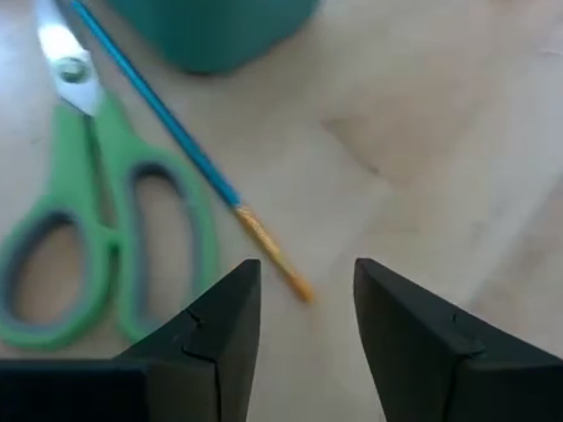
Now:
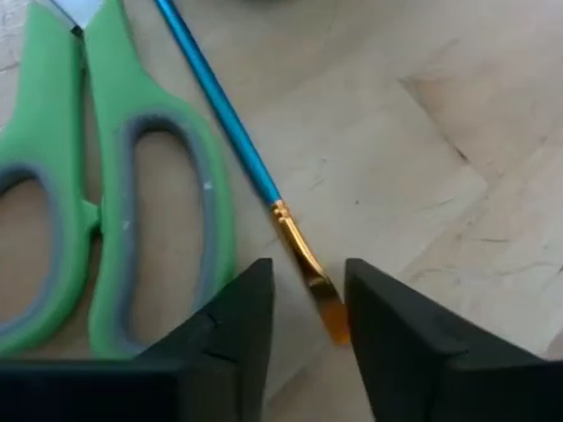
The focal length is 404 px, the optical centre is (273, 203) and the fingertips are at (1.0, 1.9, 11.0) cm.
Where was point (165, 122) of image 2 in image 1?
[154, 168]
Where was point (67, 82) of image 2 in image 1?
[82, 152]
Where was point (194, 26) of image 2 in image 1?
[168, 103]
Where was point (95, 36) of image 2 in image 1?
[100, 121]
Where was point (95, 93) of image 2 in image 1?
[102, 157]
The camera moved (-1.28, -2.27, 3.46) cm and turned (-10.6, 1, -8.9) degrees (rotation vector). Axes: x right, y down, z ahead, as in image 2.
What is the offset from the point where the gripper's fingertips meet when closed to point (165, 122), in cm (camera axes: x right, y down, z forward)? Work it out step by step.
In image 1: (154, 168)
Lens distortion: small
With the camera's turn undone = (154, 168) rotated by (10.6, -1, 8.9) degrees = (155, 71)
Disparity in y = 71 - 122 = -51 px
Pixels from centre = 71 - 203 = -132 px
Depth = (focal length * move down - pixels from centre * move ahead) / disparity = (404 * (-2.27) - (-132) * 3.46) / (-51) = (-917.08 - (-456.72)) / (-51) = -460.36 / (-51) = 9.0 cm
Right of the camera = (x - centre x) * depth / focal length = (165 - 273) * 9.0 / 404 = -2.4 cm
Down from the camera = (y - centre y) * depth / focal length = (122 - 203) * 9.0 / 404 = -1.8 cm
From the fingertips = (right, down, depth) - fingertips = (-2.4, -1.8, 9.0) - (1.0, 1.9, 11.0) = (-3.4, -3.7, -2.0) cm
Would closing now pinch that exact spot? no
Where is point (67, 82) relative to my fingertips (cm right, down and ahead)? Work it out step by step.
In image 1: (82, 152)
Lens distortion: small
With the camera's turn undone = (82, 152) rotated by (10.6, -1, 8.9) degrees = (80, 41)
Disparity in y = 41 - 82 = -41 px
Pixels from centre = 41 - 203 = -162 px
Depth = (focal length * move down - pixels from centre * move ahead) / disparity = (404 * (-2.27) - (-162) * 3.46) / (-41) = (-917.08 - (-560.52)) / (-41) = -356.56 / (-41) = 8.7 cm
Right of the camera = (x - centre x) * depth / focal length = (67 - 273) * 8.7 / 404 = -4.4 cm
Down from the camera = (y - centre y) * depth / focal length = (82 - 203) * 8.7 / 404 = -2.6 cm
From the fingertips = (right, down, depth) - fingertips = (-4.4, -2.6, 8.7) - (1.0, 1.9, 11.0) = (-5.4, -4.5, -2.3) cm
Would closing now pinch that exact spot? no
